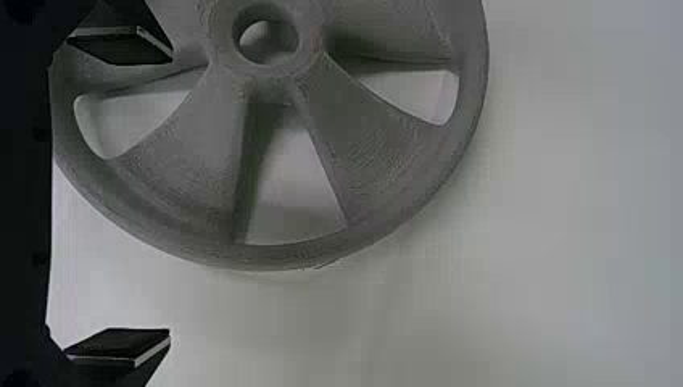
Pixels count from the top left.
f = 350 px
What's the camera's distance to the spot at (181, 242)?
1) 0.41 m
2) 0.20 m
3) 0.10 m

2) 0.20 m

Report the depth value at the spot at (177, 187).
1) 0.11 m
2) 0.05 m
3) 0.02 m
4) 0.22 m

4) 0.22 m

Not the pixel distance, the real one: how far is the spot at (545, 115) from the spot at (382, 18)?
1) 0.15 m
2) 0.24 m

1) 0.15 m

